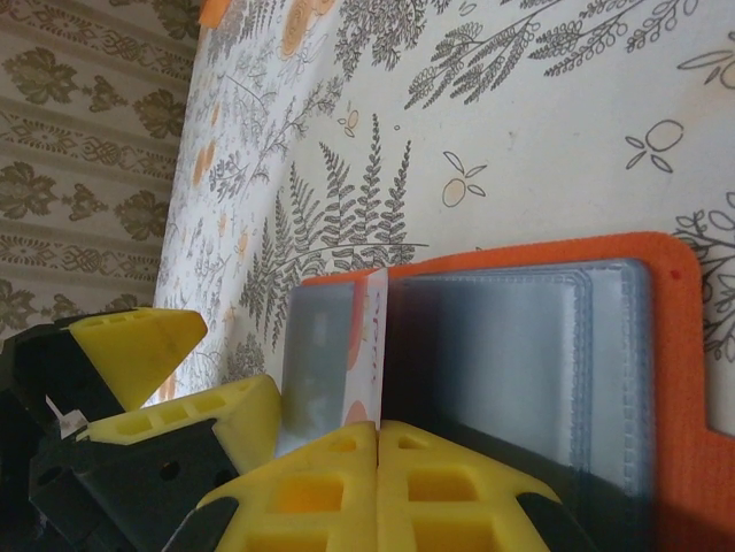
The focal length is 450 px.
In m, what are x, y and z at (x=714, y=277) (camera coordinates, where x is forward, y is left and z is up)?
(0.068, -0.053, 0.000)

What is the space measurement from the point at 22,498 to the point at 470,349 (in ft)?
0.53

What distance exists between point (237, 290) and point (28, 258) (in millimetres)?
426

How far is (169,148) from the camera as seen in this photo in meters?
0.62

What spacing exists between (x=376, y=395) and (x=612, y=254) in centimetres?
5.5

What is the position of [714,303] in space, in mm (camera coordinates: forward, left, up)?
(68, -53, -4)

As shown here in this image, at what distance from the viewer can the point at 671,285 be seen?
69 millimetres

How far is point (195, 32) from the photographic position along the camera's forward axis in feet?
2.06

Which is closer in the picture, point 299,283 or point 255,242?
point 299,283

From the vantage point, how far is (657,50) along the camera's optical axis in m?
0.08

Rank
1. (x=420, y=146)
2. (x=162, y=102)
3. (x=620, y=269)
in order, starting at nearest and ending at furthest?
(x=620, y=269) < (x=420, y=146) < (x=162, y=102)

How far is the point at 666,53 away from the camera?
3.12 inches

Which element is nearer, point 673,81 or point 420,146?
point 673,81

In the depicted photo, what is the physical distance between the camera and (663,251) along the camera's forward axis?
0.07 m

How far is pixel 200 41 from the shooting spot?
53.7cm

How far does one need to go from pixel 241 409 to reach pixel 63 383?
0.13m

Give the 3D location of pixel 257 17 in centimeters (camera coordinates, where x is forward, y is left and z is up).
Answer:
(32.6, 8.3, 18.9)

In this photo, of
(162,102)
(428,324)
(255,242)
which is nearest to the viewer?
(428,324)

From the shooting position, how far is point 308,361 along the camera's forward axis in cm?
15.6

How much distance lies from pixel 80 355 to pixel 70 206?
42.8cm

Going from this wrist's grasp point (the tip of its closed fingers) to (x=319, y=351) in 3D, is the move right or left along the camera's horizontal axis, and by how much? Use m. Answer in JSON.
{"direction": "left", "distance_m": 0.018}

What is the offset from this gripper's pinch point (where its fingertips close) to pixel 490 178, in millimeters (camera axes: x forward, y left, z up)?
(17, -28, 59)

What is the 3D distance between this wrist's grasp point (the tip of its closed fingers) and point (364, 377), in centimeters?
1.9

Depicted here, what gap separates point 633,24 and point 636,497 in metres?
0.08

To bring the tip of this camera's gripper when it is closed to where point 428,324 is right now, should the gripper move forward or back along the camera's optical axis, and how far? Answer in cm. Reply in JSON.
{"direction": "forward", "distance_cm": 1.9}

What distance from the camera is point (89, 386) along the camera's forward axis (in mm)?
223

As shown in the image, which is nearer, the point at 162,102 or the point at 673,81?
the point at 673,81
